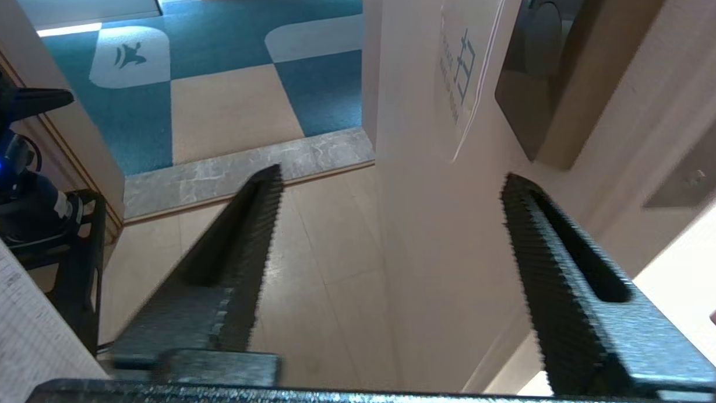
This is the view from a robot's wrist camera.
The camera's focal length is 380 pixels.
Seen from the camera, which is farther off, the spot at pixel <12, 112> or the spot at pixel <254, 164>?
spot at pixel <254, 164>
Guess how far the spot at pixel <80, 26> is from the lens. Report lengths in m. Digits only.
2.40
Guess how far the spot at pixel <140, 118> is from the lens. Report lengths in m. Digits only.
1.69
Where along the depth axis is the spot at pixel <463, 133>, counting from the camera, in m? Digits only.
0.36
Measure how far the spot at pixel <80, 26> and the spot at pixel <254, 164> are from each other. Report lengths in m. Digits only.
1.97
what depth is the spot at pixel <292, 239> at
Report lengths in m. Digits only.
1.22
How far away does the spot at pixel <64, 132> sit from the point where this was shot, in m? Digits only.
1.02
